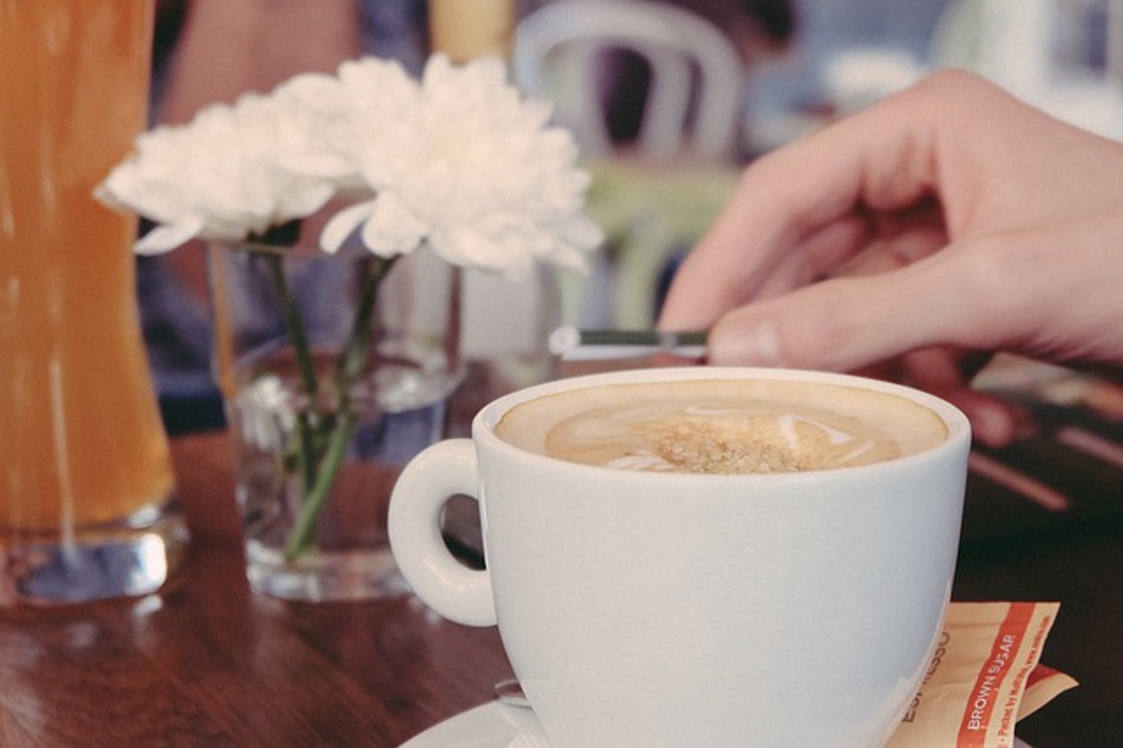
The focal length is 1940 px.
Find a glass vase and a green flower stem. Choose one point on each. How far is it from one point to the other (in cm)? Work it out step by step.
Glass vase: at (329, 402), depth ≈ 49.6 cm
Green flower stem: at (341, 420), depth ≈ 49.4 cm
Difference in the image plane ≈ 0.6 cm
Depth difference = 49.6 - 49.4 = 0.2 cm
Straight-line distance = √(difference in the image plane² + depth difference²) = √(0.6² + 0.2²) = 0.6 cm
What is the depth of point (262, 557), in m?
0.49
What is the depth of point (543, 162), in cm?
48.3
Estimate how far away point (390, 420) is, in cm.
49.9
